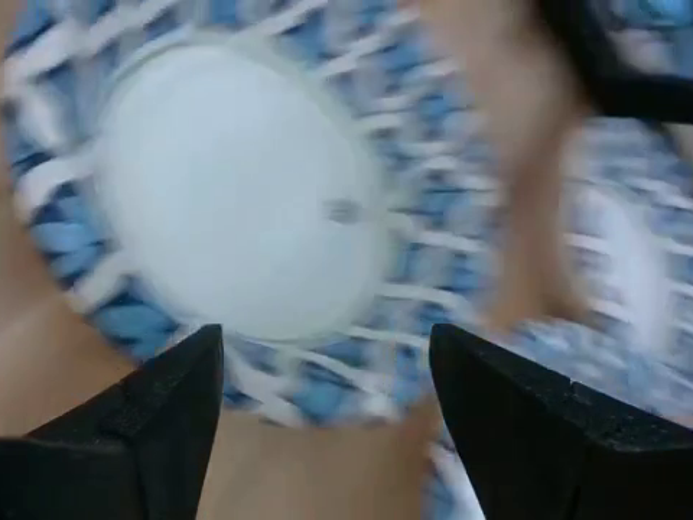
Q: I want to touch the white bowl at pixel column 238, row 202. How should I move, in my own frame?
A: 29 millimeters to the left, 14 millimeters up, 91 millimeters forward.
